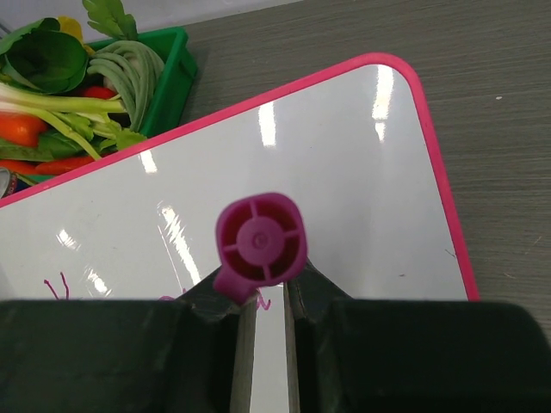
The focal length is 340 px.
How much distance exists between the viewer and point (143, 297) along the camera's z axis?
0.232 m

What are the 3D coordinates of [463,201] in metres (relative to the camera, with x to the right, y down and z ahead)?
(0.172, -0.004, 0.308)

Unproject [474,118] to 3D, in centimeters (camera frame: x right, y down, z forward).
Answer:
(19.8, -8.8, 33.4)

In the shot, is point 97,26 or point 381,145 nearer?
point 381,145

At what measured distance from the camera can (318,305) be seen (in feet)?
0.252

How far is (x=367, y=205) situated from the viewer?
19.0 cm

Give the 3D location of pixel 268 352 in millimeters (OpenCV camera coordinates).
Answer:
(-5, 91, 210)

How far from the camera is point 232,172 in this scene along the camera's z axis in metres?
0.202

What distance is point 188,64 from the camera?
0.470 meters

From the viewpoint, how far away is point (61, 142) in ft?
1.418

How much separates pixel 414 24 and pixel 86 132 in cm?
42.9

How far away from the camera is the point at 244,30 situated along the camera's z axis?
0.505 meters

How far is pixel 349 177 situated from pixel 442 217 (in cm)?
5.5

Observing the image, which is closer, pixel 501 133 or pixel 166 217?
pixel 166 217

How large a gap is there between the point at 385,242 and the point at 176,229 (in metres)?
0.128

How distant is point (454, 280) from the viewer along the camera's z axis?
0.617ft

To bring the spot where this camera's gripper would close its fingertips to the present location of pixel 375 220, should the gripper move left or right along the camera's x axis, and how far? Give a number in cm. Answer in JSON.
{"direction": "right", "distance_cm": 5.9}

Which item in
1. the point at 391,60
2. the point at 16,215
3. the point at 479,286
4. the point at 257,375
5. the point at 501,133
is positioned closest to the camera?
the point at 391,60

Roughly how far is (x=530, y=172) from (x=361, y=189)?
0.211 metres

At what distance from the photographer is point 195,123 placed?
0.202 metres

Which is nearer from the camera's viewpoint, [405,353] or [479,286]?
[405,353]

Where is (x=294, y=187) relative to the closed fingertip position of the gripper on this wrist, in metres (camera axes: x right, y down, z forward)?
(0.013, -0.029, 0.047)

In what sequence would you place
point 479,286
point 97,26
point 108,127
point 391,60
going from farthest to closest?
point 97,26 > point 108,127 > point 479,286 > point 391,60

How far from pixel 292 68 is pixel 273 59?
36 mm

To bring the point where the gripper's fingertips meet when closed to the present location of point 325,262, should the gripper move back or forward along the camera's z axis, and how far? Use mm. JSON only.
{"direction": "forward", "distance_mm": 47}

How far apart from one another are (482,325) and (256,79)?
46.3 cm

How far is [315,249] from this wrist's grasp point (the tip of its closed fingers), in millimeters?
55
